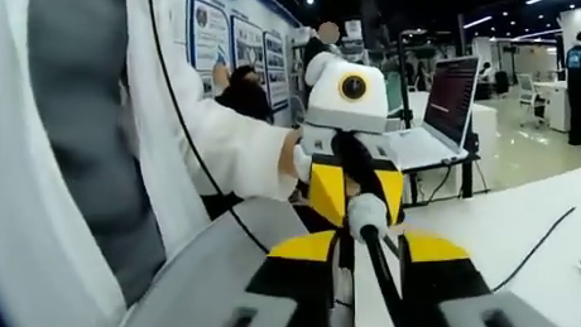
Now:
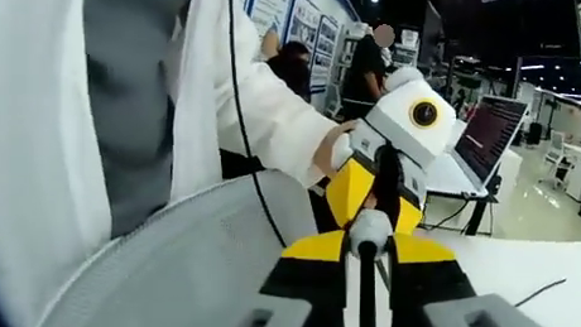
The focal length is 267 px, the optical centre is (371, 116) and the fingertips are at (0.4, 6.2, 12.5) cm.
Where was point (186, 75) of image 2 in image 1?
[143, 133]
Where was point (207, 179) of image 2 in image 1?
[194, 227]
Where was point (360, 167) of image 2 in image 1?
[324, 166]
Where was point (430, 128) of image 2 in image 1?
[364, 97]
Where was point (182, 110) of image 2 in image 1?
[149, 167]
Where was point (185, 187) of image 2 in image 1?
[176, 240]
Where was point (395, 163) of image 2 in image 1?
[355, 143]
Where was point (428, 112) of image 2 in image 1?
[357, 85]
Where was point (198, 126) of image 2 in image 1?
[170, 178]
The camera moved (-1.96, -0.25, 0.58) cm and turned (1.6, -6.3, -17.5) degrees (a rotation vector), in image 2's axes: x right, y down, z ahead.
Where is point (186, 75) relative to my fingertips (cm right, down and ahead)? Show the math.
In image 1: (143, 133)
Lens distortion: too large to triangulate
Depth: about 21.3 cm
Right of the camera: about -18.0 cm
Down from the camera: about -4.1 cm
From the fingertips = (right, down, depth) - fingertips = (-18.0, -4.1, 21.3) - (0.4, 6.2, 12.5) = (-18.4, -10.3, 8.8) cm
Would the fingertips close on that exact spot? no
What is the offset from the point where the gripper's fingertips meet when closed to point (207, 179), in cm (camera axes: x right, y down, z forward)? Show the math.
In image 1: (194, 227)
Lens distortion: too large to triangulate
Depth: about 25.3 cm
Right of the camera: about -18.3 cm
Down from the camera: about 7.1 cm
From the fingertips = (right, down, depth) - fingertips = (-18.3, 7.1, 25.3) - (0.4, 6.2, 12.5) = (-18.7, 0.9, 12.8) cm
Would the fingertips close on that exact spot? no
